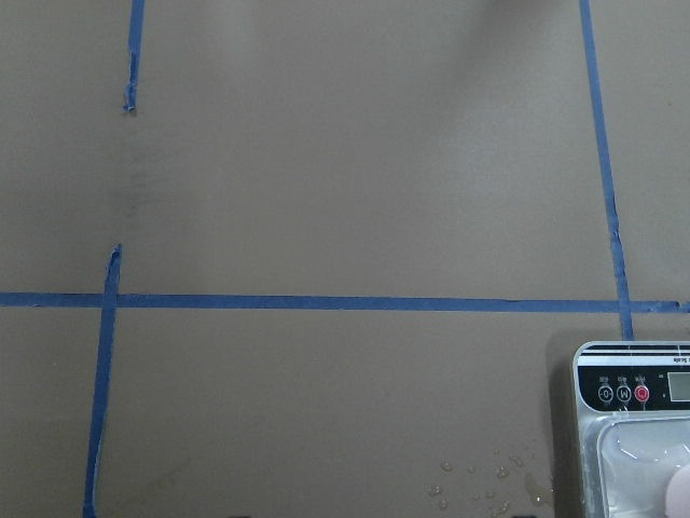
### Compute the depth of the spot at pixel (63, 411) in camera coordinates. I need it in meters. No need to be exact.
0.34 meters

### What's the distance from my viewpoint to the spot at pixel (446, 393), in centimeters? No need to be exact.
38 centimeters

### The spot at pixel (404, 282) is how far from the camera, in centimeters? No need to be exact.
39 centimeters

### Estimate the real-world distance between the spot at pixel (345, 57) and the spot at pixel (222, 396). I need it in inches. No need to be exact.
11 inches

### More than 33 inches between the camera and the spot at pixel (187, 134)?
No

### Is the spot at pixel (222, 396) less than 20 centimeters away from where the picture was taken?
No

